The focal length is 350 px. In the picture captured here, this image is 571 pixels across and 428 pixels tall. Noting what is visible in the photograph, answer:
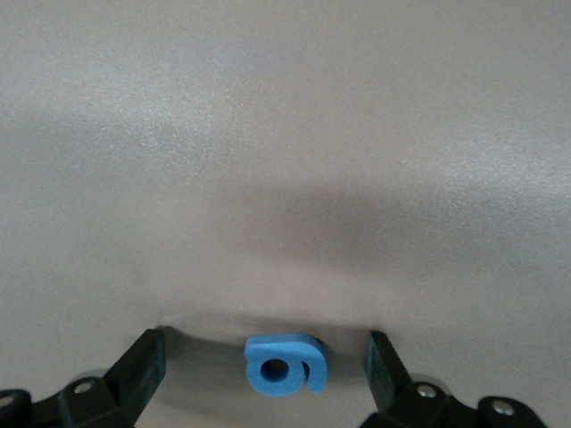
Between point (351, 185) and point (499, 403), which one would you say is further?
point (351, 185)

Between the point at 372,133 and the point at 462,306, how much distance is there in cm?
7.9

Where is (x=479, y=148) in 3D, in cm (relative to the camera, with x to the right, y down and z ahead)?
(7.3, -2.7, 13.1)

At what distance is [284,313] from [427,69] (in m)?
0.110

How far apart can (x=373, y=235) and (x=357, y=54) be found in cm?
6.9

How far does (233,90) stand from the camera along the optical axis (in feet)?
0.435

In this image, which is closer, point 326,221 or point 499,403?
point 499,403

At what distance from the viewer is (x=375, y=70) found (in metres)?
0.129

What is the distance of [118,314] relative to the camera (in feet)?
0.484

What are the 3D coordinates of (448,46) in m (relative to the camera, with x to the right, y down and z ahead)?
(0.059, -0.063, 0.127)

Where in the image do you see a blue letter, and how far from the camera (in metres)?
[285, 364], 0.145 metres

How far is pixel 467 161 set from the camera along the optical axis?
13.2cm

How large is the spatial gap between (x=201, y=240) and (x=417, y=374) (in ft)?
0.350

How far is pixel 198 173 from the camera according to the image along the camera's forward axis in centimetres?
13.8

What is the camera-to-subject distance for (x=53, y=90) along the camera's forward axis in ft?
0.446

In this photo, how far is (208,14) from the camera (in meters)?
0.129

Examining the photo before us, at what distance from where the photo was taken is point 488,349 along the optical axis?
14.2 cm

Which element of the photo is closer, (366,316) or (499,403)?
(499,403)
